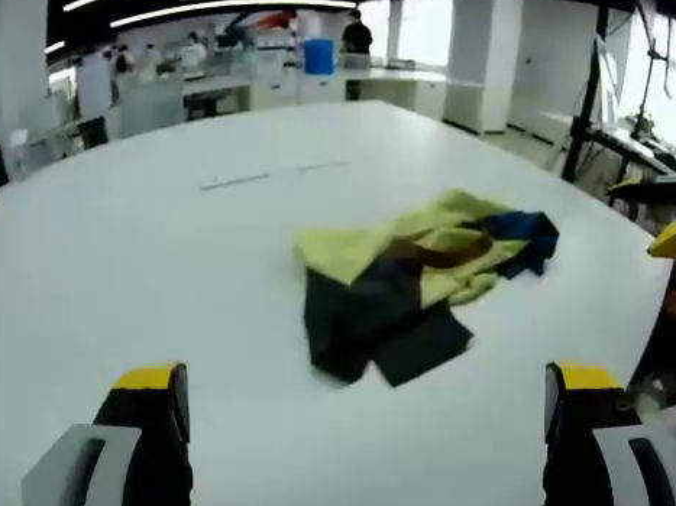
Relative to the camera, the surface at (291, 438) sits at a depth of 7.1 in.
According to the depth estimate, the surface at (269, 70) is 80.4 in from the camera.
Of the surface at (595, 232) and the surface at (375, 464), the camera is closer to the surface at (375, 464).
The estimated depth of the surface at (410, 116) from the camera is 37.8 in.
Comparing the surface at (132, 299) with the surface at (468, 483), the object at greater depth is the surface at (132, 299).
